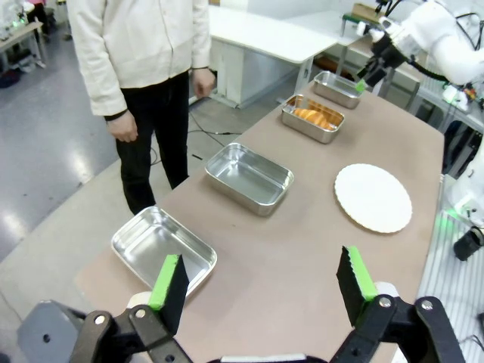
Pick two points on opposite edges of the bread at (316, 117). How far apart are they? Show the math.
Physical size: about 12.8 cm
Endpoints: (296, 108), (332, 125)
Apparent size = sqrt((332 - 296)^2 + (125 - 108)^2) = 40 px
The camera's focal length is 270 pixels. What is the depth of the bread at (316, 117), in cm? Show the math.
Distance from the camera = focal length * physical size / apparent size = 270 * 12.8 / 40 = 86.4 cm
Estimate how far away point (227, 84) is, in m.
2.384
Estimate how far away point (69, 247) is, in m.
1.426
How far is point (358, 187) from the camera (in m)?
0.673
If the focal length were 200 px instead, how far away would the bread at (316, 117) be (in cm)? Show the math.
Distance from the camera = focal length * physical size / apparent size = 200 * 12.8 / 40 = 64.0 cm
